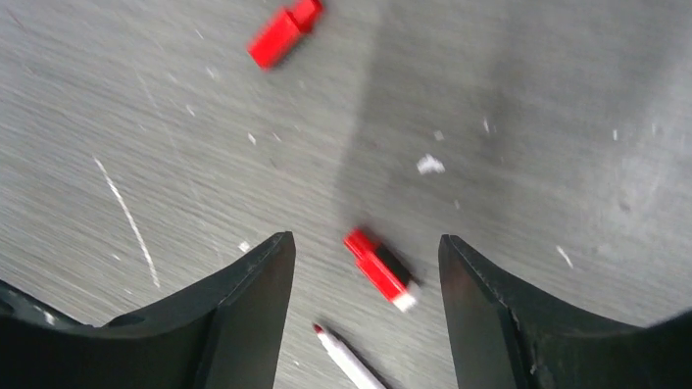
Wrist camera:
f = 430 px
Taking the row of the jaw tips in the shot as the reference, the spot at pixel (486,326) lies below it.
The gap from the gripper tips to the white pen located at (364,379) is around 99 mm.
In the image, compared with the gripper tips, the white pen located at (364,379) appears lower.
